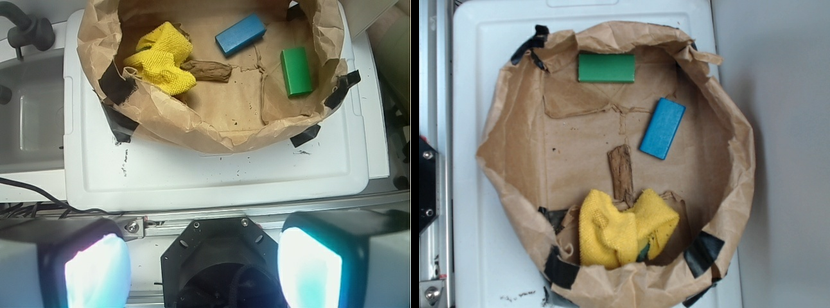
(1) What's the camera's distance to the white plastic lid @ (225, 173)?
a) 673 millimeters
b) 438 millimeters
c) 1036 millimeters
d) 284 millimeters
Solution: d
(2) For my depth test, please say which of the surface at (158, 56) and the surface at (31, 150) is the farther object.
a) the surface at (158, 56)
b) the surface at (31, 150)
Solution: b
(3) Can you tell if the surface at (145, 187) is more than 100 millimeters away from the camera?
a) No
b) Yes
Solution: b
